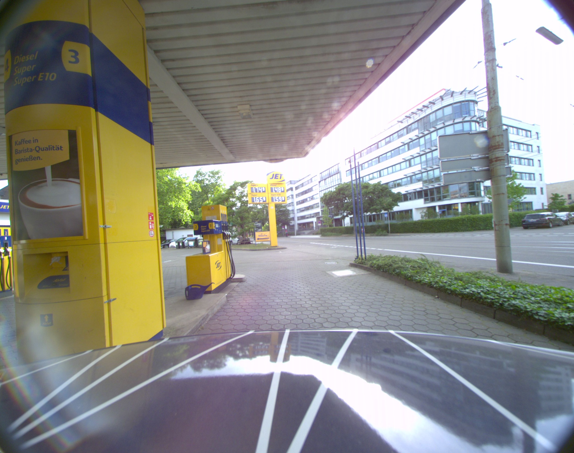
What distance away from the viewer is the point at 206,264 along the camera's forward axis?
4593 mm

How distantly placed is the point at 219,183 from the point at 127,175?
6557 centimetres

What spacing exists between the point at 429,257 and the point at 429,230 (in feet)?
65.6

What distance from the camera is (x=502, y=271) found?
600 cm

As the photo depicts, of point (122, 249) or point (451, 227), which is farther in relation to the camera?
point (451, 227)

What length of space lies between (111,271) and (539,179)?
241 feet

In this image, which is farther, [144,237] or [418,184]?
[418,184]

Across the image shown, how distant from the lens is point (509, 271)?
7010 mm

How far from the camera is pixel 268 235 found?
23674mm

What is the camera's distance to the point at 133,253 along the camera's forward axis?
2377 millimetres

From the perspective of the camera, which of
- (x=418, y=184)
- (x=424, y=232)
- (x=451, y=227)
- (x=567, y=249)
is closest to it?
(x=567, y=249)

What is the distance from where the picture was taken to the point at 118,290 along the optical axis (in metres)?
2.13

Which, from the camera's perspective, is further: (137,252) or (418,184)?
(418,184)

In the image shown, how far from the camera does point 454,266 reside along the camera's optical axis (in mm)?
8024

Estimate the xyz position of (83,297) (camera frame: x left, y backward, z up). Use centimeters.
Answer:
(183, -180, -62)

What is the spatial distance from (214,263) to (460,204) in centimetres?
3894

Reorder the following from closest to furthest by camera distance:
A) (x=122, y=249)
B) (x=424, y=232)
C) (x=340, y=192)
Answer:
(x=122, y=249) < (x=424, y=232) < (x=340, y=192)

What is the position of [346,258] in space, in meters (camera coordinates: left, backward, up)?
(-3.37, -11.68, -1.73)

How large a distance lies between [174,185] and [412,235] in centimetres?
4543

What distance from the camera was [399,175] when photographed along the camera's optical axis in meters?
39.5

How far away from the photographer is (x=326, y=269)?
8632 millimetres

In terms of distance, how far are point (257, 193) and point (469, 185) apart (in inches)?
658

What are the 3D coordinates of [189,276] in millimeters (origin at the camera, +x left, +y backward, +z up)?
(2228, -4570, -1082)
